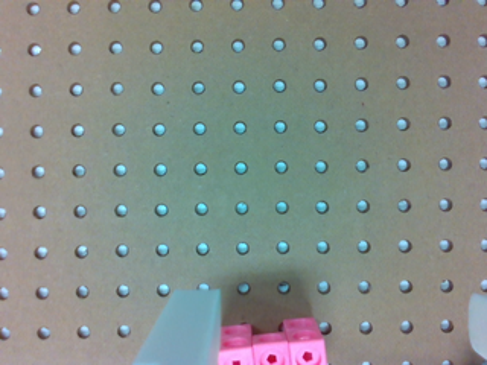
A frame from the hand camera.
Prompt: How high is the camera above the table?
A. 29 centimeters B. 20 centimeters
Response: A. 29 centimeters

